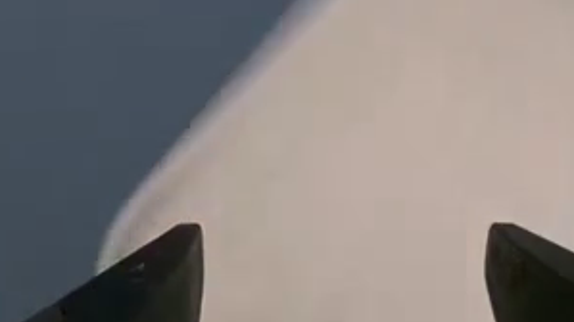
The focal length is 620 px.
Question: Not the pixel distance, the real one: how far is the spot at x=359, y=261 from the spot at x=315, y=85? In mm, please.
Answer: It comes to 63 millimetres.

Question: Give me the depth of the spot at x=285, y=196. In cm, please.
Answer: Depth: 20.0 centimetres.

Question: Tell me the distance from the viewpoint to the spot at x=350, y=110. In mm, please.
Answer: Its depth is about 222 millimetres.

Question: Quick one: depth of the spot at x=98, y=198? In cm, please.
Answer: About 17.7 centimetres from the camera.

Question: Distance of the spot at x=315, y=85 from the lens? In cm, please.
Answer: 21.8 centimetres.

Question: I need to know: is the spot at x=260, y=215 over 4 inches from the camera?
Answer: yep

